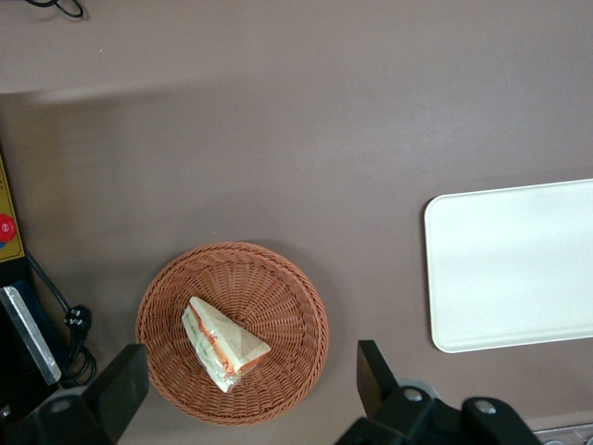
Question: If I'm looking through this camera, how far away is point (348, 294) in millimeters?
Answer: Point (348, 294) appears at a camera distance of 595mm.

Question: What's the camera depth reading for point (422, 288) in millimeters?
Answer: The camera is separated from point (422, 288) by 594mm.

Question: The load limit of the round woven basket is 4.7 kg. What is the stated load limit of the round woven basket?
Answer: 4.7 kg

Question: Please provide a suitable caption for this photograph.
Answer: A wrapped food item rests in a woven basket beside a white tray on a grey-brown surface.

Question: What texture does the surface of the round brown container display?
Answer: It displays a woven, wicker-like texture.

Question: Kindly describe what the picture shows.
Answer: The picture shows a round wicker basket holding a wrapped, sandwich-like item, with a white rectangular tray to the right, black gripper parts along the bottom edge, and a yellow and black device with a red button at the left.

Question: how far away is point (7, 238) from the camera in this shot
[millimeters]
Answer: In camera coordinates, point (7, 238) has a depth of 528mm.

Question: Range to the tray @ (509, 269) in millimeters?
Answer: The distance between the lens and the tray @ (509, 269) is 590mm.

